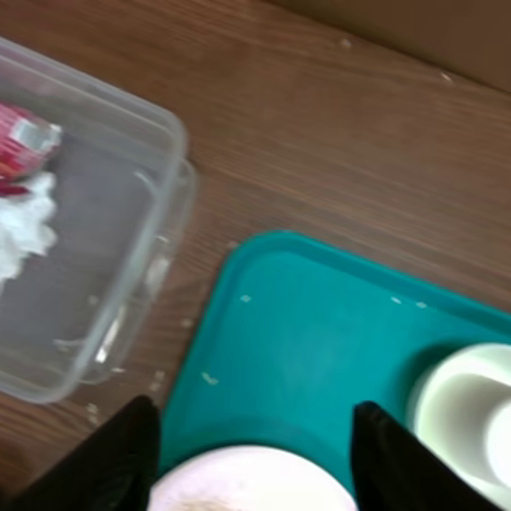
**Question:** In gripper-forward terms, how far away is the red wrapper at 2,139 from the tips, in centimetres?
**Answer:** approximately 26.8 centimetres

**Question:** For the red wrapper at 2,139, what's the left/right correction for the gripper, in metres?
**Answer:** 0.187 metres to the left

